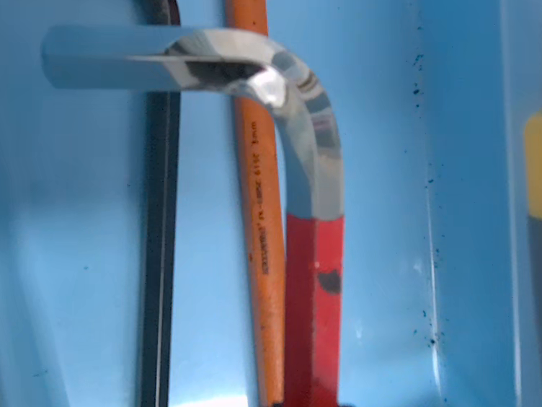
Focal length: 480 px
Depth reading at the orange hex key seen at column 261, row 197?
=> 0.148 m or so.
I need to know: is the red hex key seen at column 313, row 281 over 0.046 m from the camera? Write 1 for yes and 0 for no.
=> 1
how far is it point column 272, row 79 to the black hex key seen at column 157, row 190
=> Around 0.073 m, point to point.
point column 434, row 250 or the black hex key seen at column 157, row 190 nearer to camera
=> The closer one is the black hex key seen at column 157, row 190.
Find the distance between point column 107, row 377 and the camera.
=> It's 0.145 m away.
Identify the one closer to the camera: point column 114, row 319 or point column 272, row 79.
=> Point column 272, row 79 is closest.
